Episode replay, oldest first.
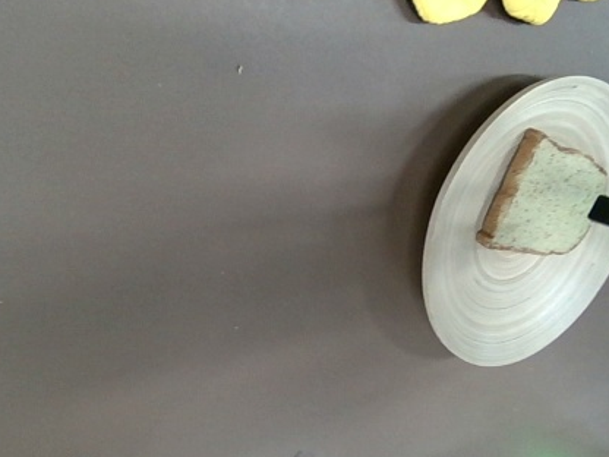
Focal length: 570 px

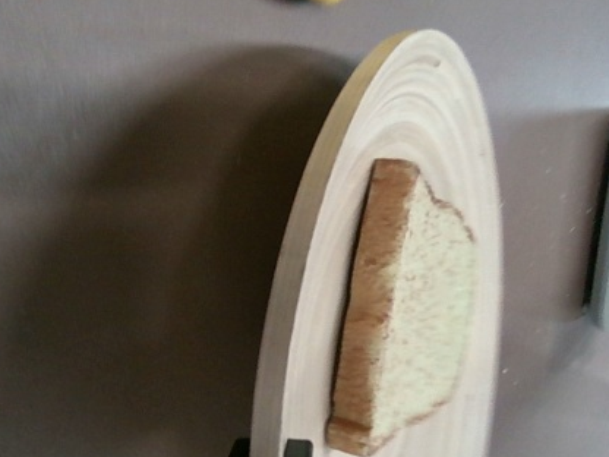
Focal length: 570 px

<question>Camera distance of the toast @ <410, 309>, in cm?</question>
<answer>23.5 cm</answer>
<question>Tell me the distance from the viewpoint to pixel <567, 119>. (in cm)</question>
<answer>50.2 cm</answer>
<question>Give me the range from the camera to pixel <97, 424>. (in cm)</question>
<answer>19.6 cm</answer>
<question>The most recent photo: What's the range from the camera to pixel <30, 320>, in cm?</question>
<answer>17.5 cm</answer>
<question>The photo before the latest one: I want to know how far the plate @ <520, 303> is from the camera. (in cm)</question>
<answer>61.7 cm</answer>
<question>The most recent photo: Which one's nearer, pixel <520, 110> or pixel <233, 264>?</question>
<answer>Pixel <233, 264></answer>
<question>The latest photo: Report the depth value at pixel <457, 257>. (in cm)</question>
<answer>27.0 cm</answer>
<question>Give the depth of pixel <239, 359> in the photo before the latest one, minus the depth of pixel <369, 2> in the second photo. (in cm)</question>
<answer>21.0 cm</answer>
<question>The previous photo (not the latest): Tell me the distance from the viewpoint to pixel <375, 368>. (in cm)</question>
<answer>57.4 cm</answer>
